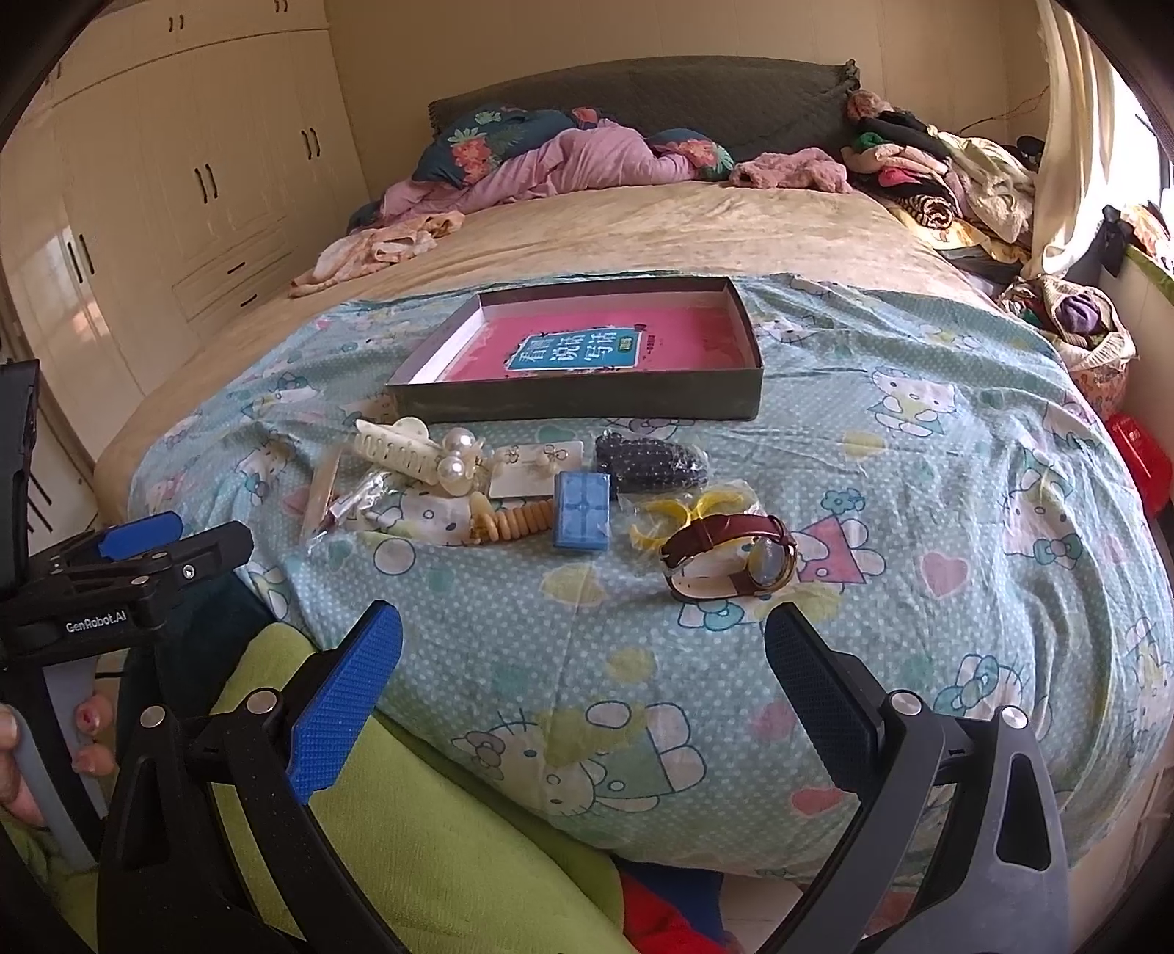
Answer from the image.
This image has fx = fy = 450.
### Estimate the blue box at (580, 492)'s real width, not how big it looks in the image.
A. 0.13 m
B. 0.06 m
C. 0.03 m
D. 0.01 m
C.

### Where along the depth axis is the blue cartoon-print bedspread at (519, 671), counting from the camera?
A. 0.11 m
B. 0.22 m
B.

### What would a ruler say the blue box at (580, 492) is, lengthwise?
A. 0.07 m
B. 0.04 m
B.

